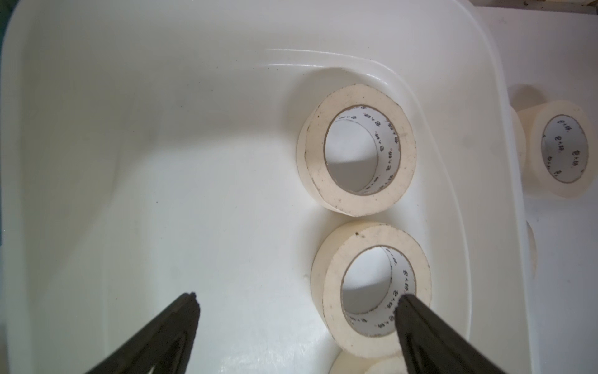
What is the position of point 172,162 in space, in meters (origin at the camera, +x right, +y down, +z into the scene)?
(-0.116, -0.020, 0.193)

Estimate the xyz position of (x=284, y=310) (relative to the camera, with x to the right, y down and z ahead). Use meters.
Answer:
(-0.014, 0.118, 0.212)

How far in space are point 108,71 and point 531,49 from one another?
48.9cm

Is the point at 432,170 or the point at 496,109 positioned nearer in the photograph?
the point at 496,109

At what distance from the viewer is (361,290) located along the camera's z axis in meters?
0.229

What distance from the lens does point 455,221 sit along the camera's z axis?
0.706ft

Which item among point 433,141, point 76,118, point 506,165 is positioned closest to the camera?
point 76,118

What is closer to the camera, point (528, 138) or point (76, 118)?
point (76, 118)

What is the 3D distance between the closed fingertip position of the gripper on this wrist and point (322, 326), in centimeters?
15.4

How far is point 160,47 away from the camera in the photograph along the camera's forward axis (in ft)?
0.549

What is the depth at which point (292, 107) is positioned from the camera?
0.217 m

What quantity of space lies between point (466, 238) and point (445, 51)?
0.169 meters

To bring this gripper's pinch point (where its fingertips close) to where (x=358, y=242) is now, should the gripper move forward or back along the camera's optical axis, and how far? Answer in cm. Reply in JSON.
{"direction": "forward", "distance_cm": 9.7}

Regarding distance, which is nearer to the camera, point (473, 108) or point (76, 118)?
point (76, 118)

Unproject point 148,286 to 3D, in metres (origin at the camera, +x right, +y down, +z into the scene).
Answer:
(-0.135, 0.084, 0.188)

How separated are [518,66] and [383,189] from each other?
0.279 meters

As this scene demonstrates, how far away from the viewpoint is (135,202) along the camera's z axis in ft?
0.608

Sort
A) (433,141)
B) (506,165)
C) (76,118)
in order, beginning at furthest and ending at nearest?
(433,141) > (506,165) > (76,118)

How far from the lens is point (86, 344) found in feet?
0.418

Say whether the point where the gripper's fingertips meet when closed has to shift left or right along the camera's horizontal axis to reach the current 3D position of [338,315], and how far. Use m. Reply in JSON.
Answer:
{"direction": "right", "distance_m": 0.036}

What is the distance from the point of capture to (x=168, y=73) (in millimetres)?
189

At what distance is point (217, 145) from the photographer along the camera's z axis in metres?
0.202

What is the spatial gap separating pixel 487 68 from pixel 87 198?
0.315 metres

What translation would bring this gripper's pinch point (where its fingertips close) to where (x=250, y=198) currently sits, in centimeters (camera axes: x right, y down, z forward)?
(-4.7, -3.8, 11.2)

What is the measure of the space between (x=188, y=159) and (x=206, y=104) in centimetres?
5.2

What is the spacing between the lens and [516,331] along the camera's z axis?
0.573ft

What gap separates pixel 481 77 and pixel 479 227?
0.410 ft
